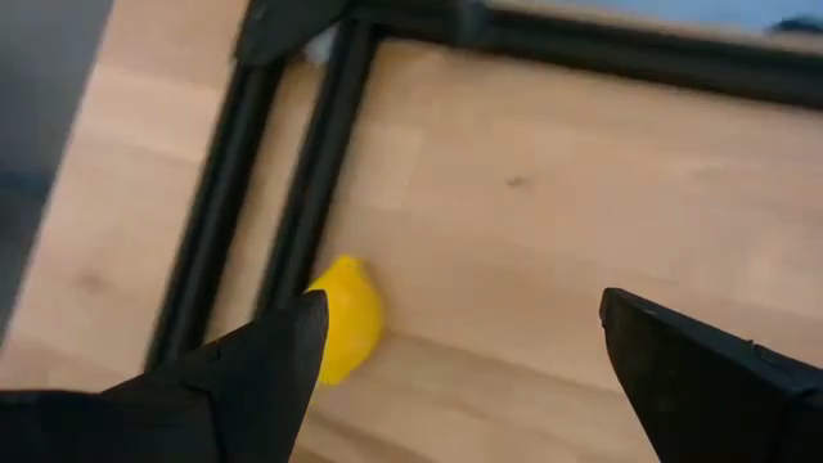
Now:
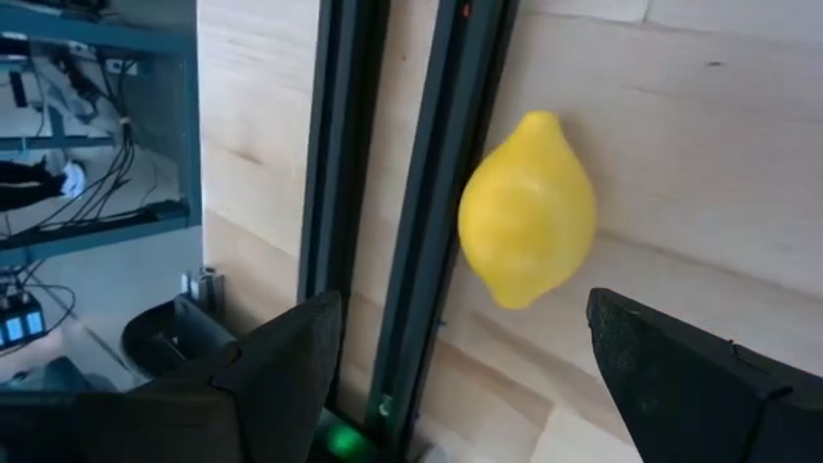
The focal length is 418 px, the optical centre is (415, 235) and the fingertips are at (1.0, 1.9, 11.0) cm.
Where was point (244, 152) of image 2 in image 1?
[89, 275]
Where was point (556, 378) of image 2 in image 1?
[365, 450]
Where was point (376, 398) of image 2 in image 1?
out of view
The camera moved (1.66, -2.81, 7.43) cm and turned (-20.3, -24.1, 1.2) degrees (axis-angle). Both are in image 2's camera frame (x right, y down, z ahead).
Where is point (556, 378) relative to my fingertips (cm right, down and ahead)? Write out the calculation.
Same point in image 1: (365, 450)
Lens distortion: small
With the camera's turn undone = (365, 450) rotated by (20.3, 24.1, -1.2) degrees = (545, 288)
Shift in y = 288 - 378 = -90 px
Pixels from centre = 288 - 235 = 53 px
Depth = (focal length * move down - pixels from centre * move ahead) / shift = (418 * (-2.81) - 53 * 7.43) / (-90) = (-1174.58 - 393.79) / (-90) = -1568.37 / (-90) = 17.4 cm
Right of the camera = (x - centre x) * depth / focal length = (556 - 415) * 17.4 / 418 = 5.9 cm
Down from the camera = (y - centre y) * depth / focal length = (378 - 235) * 17.4 / 418 = 6.0 cm
From the fingertips = (right, down, depth) - fingertips = (5.9, 6.0, 17.4) - (1.0, 1.9, 11.0) = (4.9, 4.1, 6.4) cm
Between the fingers? no
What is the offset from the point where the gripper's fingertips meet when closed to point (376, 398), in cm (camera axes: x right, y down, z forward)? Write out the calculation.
Same point in image 1: out of view, so can't triangulate
Depth by eye: about 21.0 cm
Right of the camera = (x - centre x) * depth / focal length = (376 - 415) * 21.0 / 418 = -2.0 cm
Down from the camera = (y - centre y) * depth / focal length = (398 - 235) * 21.0 / 418 = 8.2 cm
From the fingertips = (right, down, depth) - fingertips = (-2.0, 8.2, 21.0) - (1.0, 1.9, 11.0) = (-3.0, 6.3, 10.0) cm
Between the fingers? no
